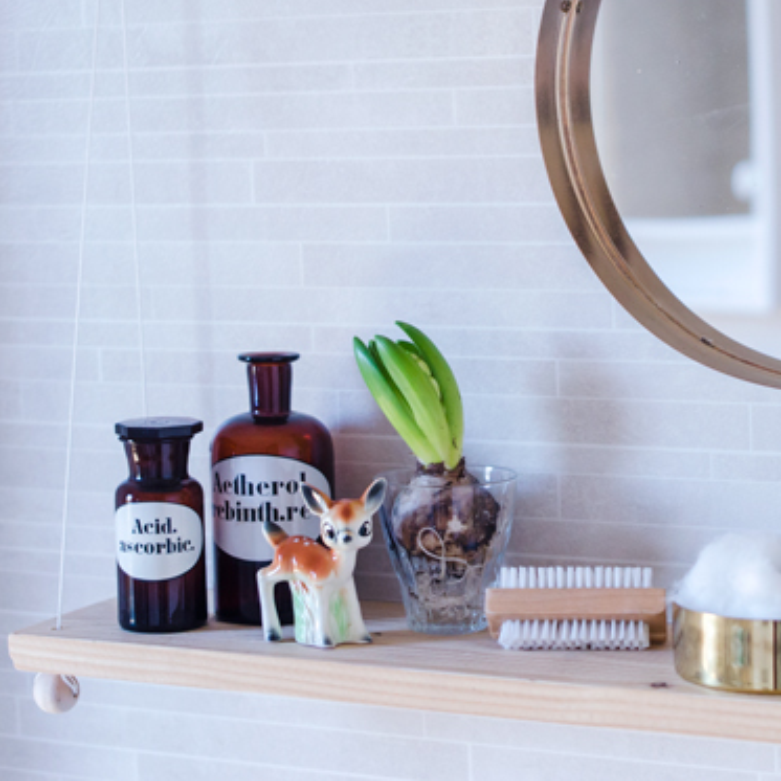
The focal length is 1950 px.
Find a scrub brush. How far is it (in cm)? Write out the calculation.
Pixel: (576, 608)
Edge pixels: (486, 608), (664, 610)
Size in pixels = √((664 − 486)² + (610 − 608)²) = 178 px
True size ≈ 9.9 cm
Depth = focal length × true size / size in pixels = 1950 × 9.9 / 178 = 108.5 cm
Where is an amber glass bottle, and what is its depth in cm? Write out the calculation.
Pixel: (262, 484)
Edge pixels: (239, 622), (285, 354)
Size in pixels = √((285 − 239)² + (622 − 354)²) = 272 px
True size ≈ 15.8 cm
Depth = focal length × true size / size in pixels = 1950 × 15.8 / 272 = 113.3 cm
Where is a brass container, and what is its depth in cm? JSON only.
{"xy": [773, 654], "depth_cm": 99.5}
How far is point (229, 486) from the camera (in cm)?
113.3
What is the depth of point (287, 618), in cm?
112.8
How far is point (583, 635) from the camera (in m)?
1.076
